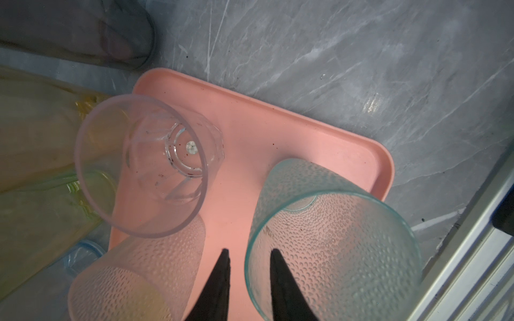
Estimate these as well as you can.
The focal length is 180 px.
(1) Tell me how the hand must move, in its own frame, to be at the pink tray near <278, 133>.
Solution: Right 28 mm, then up 25 mm, then forward 114 mm
